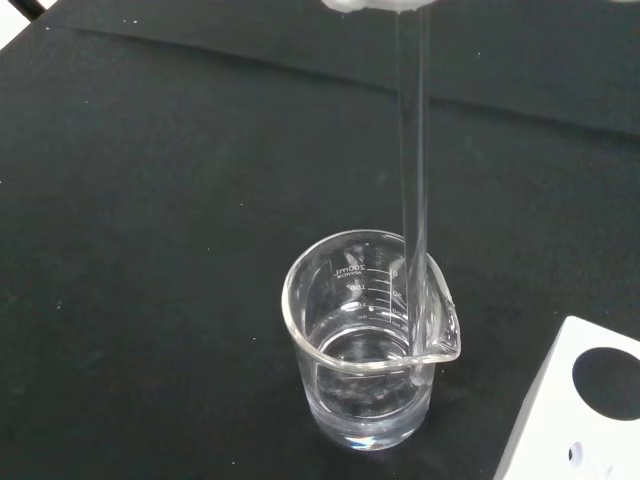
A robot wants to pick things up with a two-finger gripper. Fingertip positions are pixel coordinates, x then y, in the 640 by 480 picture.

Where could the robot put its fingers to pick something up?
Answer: [[268, 327], [474, 326]]

